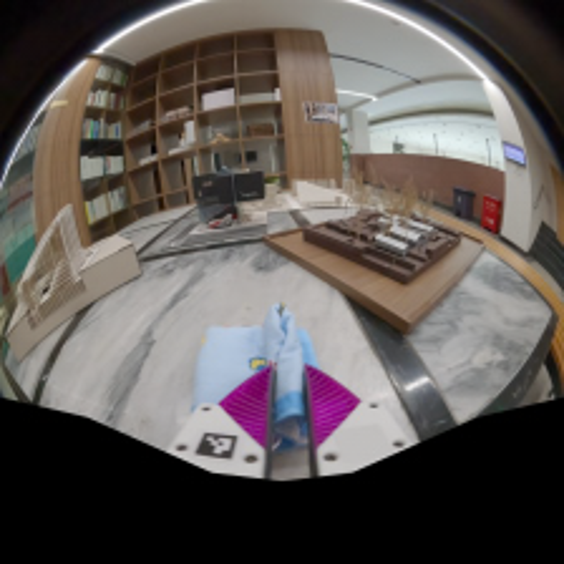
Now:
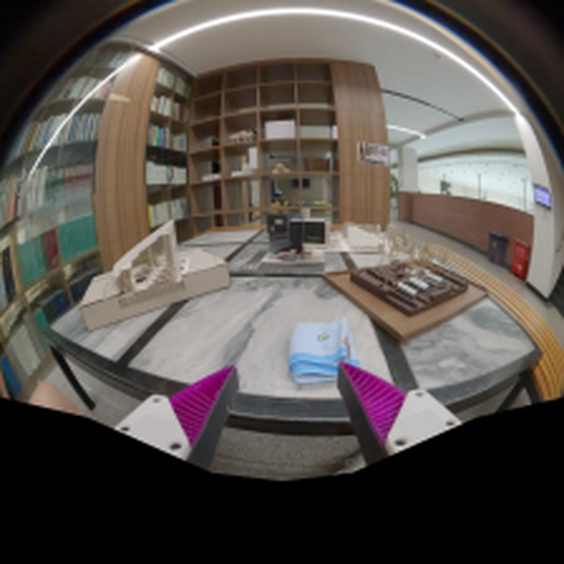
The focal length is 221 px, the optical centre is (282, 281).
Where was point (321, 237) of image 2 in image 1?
[259, 192]
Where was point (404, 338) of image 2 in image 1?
[409, 324]
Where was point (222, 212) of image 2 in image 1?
[163, 194]
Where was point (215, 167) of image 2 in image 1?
[153, 149]
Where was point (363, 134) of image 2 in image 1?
[309, 95]
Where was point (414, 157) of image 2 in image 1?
[364, 120]
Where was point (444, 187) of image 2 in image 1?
[397, 148]
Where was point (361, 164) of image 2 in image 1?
[308, 124]
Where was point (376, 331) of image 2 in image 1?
[358, 317]
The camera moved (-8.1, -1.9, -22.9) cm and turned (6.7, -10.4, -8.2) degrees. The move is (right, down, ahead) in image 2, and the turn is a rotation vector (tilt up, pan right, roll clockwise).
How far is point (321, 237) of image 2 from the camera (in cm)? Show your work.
In image 1: (259, 192)
Lens distortion: too large to triangulate
Depth by eye ~ 93.1 cm
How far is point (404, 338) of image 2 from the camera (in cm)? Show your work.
In image 1: (409, 324)
Lens distortion: too large to triangulate
Depth by eye ~ 42.9 cm
